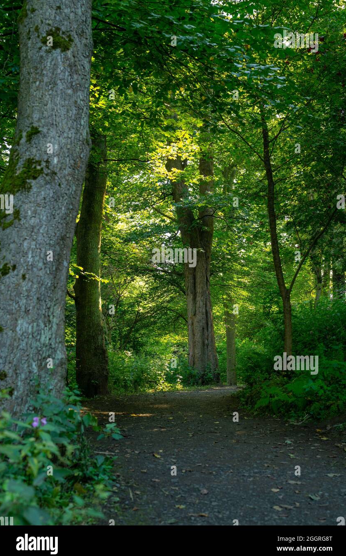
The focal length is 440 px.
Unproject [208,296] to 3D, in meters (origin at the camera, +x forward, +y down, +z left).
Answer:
(16.84, 0.70, -1.37)

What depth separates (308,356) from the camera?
828cm

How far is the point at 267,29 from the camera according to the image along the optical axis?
653 centimetres

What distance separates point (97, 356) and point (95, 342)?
37cm

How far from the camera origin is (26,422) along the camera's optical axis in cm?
365

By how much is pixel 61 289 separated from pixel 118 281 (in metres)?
14.2

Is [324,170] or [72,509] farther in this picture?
[324,170]

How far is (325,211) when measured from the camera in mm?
8929

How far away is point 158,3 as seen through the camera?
6524 millimetres

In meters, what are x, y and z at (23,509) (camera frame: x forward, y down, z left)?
(2.46, 1.29, 0.83)

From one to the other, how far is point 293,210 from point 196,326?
7934mm

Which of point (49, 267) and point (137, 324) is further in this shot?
point (137, 324)

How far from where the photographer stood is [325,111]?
342 inches

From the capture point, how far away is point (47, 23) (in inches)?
179

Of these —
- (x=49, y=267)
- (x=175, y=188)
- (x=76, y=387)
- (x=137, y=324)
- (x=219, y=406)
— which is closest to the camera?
(x=49, y=267)

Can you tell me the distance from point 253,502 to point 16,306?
2932mm

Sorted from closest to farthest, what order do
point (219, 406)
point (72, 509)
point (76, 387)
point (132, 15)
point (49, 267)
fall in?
1. point (72, 509)
2. point (49, 267)
3. point (76, 387)
4. point (132, 15)
5. point (219, 406)

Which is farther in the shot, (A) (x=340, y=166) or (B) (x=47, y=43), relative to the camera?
(A) (x=340, y=166)

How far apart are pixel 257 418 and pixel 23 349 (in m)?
5.35

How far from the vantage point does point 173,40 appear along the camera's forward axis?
21.1 ft

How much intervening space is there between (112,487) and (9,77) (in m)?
6.03

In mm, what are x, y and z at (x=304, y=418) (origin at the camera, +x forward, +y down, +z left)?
(7328, 2346, -2195)
